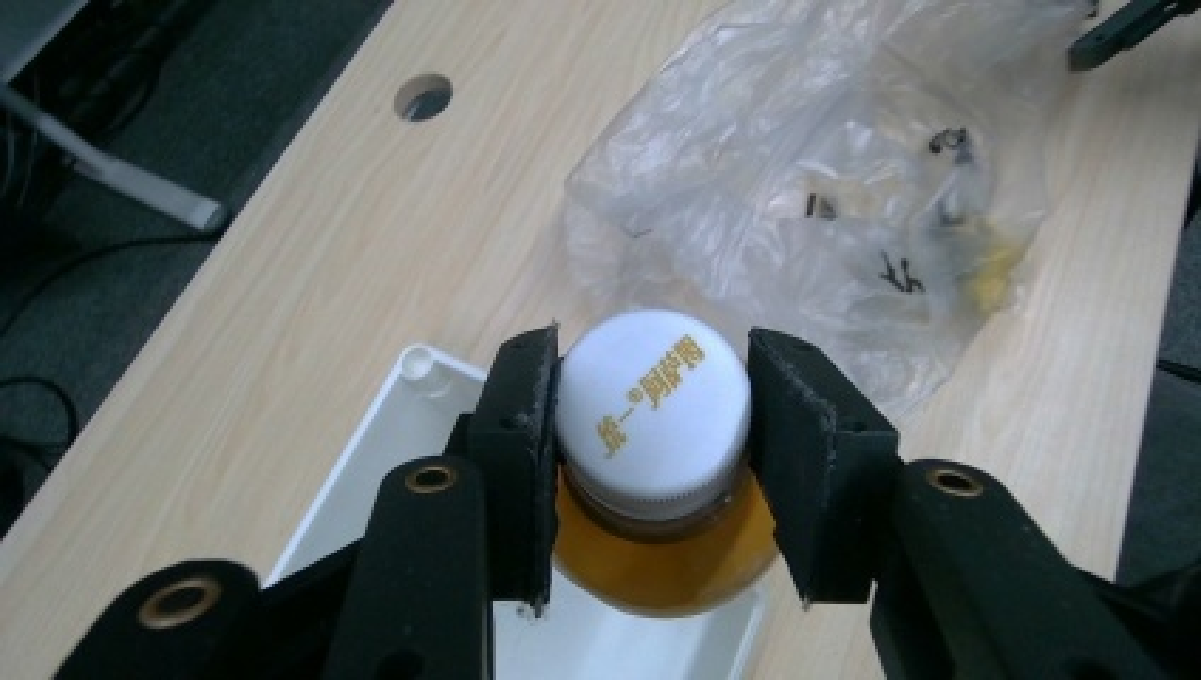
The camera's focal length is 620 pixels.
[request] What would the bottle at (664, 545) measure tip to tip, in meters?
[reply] Around 0.048 metres, longest side.
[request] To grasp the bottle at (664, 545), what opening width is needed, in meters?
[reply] Maybe 0.026 metres.
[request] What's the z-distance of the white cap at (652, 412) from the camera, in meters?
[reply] The depth is 0.090 metres.
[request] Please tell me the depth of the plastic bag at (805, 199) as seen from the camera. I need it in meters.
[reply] About 0.364 metres.
